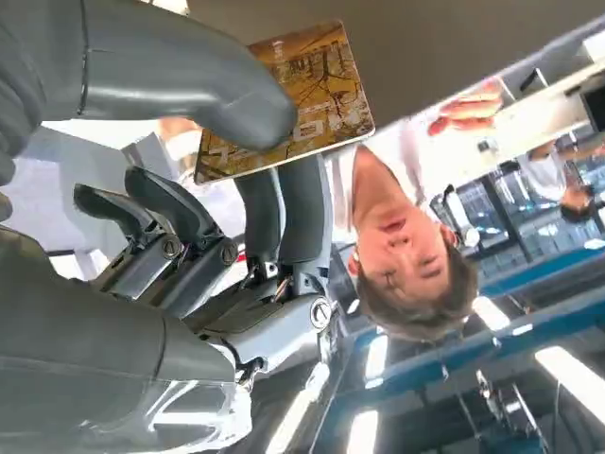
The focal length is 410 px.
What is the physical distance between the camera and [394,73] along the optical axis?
0.308 m

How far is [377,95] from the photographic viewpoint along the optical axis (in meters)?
0.309

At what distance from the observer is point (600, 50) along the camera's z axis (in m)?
2.198

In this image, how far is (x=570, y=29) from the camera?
0.898ft

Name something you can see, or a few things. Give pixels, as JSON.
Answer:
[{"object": "yellow-brown patterned card", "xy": [325, 91]}]

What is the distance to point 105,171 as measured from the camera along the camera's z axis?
1.519 meters

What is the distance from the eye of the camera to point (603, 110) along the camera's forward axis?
2.559 m

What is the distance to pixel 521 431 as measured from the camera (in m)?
2.019

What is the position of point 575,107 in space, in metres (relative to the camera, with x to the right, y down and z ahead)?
(1.737, -0.763, 2.631)

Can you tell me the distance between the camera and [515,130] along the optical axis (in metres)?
2.747

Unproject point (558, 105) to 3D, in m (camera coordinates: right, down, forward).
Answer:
(1.634, -0.777, 2.639)
